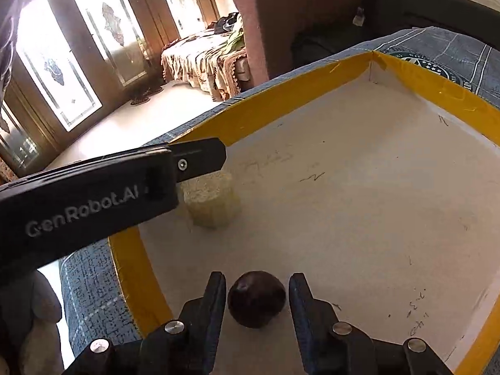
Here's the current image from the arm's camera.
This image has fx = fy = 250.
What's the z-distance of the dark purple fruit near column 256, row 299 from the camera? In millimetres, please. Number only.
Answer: 114
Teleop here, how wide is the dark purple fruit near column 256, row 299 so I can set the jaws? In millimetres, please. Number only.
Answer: 30
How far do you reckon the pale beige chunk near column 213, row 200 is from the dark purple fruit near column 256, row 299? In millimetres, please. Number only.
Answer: 66
